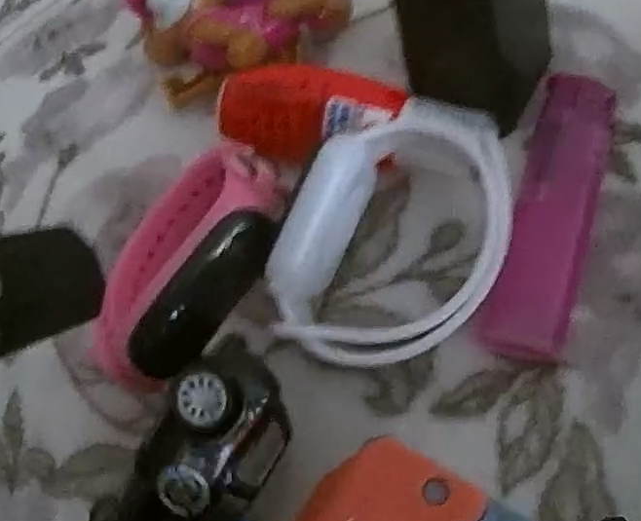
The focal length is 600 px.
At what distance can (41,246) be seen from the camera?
9.4cm

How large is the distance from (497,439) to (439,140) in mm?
67

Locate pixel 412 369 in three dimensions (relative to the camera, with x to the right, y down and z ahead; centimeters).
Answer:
(2.1, 2.5, 13.6)

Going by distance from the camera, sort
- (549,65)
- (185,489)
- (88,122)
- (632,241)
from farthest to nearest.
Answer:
(88,122), (549,65), (632,241), (185,489)

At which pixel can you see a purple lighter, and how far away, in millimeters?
(548, 215), 134 millimeters

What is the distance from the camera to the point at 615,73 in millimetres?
156

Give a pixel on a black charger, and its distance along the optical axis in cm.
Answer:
(473, 8), 12.3 cm

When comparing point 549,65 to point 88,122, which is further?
point 88,122

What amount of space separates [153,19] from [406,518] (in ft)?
0.581

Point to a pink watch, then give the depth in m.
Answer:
(191, 275), 0.126 m

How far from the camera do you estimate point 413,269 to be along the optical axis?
0.147 meters

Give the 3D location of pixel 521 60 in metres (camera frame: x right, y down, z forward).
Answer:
(0.050, -0.054, 0.145)

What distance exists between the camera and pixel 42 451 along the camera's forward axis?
0.158 metres

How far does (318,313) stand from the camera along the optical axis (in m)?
0.149

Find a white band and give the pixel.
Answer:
(386, 242)

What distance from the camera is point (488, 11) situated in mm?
122

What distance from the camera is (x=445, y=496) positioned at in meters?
0.103

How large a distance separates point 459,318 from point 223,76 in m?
0.118

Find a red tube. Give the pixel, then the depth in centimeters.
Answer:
[298, 107], 15.5 centimeters

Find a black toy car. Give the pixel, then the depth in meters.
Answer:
[199, 458], 0.112 meters

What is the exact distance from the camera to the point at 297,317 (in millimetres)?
129

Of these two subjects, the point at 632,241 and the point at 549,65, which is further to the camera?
the point at 549,65

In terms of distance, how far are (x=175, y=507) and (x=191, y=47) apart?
0.462 ft
